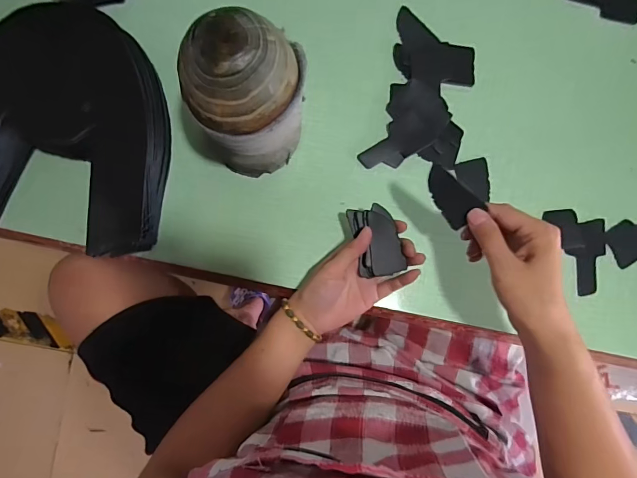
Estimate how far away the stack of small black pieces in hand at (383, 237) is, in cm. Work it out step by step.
Edge pixels: (372, 204), (388, 277)
True span ≈ 7.9 cm
Apparent span = sqrt((388 - 372)^2 + (277 - 204)^2) = 75 px
Focal length ≈ 380 px
Depth = focal length * true span / apparent span = 380 * 7.9 / 75 = 40.0 cm
